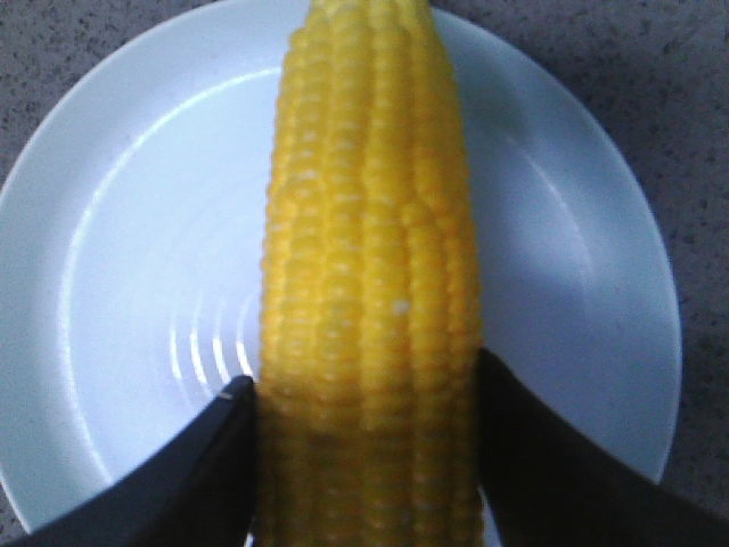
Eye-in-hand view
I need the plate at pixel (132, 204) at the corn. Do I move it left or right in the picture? right
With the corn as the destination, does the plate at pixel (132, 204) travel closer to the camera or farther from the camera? closer
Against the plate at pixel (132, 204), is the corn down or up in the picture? down
